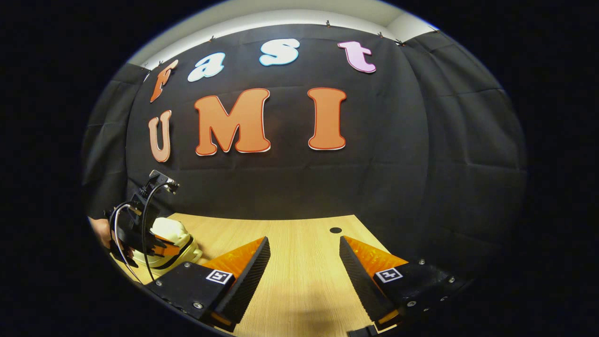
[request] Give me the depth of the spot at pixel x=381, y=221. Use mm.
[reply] 708 mm
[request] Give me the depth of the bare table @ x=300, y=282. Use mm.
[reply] 293 mm
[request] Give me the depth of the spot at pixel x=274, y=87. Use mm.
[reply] 539 mm
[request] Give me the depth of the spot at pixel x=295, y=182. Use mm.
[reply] 639 mm
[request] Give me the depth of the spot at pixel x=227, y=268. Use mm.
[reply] 76 mm
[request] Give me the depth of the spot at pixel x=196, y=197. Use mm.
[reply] 624 mm
